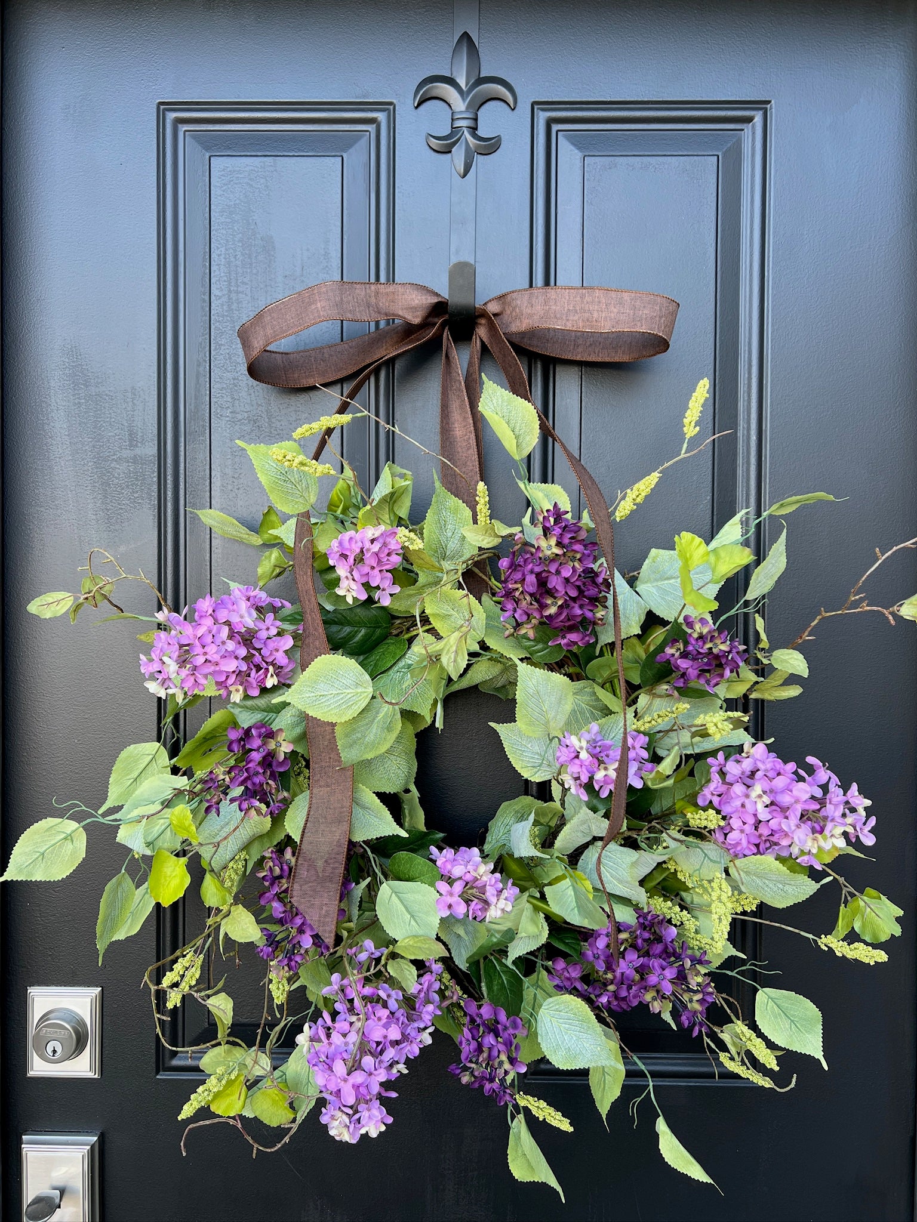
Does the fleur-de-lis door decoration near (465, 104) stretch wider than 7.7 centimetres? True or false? True
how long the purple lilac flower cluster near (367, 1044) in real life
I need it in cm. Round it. It's about 15 centimetres long.
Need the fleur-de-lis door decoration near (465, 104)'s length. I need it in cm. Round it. Estimated 15 centimetres.
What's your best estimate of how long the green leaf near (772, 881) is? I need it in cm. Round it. Looks like 7 centimetres.
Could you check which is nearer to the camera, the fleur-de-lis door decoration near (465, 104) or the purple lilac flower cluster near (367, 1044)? I'd say the purple lilac flower cluster.
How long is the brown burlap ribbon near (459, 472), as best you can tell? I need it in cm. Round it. It's about 63 centimetres long.
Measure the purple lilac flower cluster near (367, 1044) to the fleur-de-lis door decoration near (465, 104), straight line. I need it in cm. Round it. It comes to 89 centimetres.
